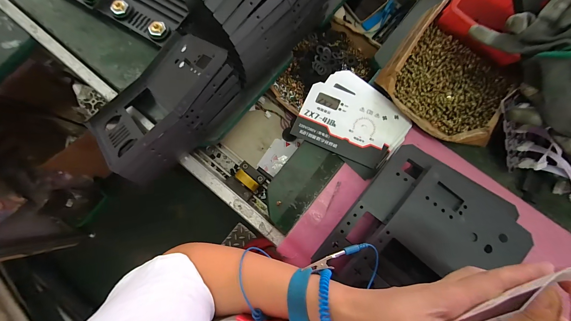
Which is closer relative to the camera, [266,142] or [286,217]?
[286,217]

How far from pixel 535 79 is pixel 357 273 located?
34.3cm

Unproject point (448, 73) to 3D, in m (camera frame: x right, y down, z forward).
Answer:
(0.274, -0.147, 0.407)

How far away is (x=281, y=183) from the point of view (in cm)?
40.3

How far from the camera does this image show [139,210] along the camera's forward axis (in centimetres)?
117.2

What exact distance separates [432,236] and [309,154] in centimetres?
20.8

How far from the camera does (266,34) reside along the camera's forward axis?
359mm

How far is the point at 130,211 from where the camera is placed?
1160 mm

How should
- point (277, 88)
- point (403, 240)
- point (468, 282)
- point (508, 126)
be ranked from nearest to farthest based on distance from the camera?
point (468, 282) → point (403, 240) → point (508, 126) → point (277, 88)

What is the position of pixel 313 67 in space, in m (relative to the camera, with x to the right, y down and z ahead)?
(0.056, -0.188, 0.486)

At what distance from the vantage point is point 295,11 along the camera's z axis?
0.37 meters

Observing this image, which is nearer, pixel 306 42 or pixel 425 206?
pixel 425 206

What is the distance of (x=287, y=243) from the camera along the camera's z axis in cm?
38.2

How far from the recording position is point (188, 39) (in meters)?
0.40

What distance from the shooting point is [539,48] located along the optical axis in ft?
1.01

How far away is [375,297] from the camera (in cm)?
19.7

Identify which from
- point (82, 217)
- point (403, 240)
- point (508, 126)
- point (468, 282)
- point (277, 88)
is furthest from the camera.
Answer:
point (82, 217)

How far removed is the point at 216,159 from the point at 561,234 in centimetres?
57.9

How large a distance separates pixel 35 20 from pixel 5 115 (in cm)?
58.3

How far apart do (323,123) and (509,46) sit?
26.4 cm

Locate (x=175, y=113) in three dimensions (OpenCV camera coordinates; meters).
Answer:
(-0.145, -0.062, 0.320)

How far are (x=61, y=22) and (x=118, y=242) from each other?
103.7cm

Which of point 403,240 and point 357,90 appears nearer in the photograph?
point 403,240
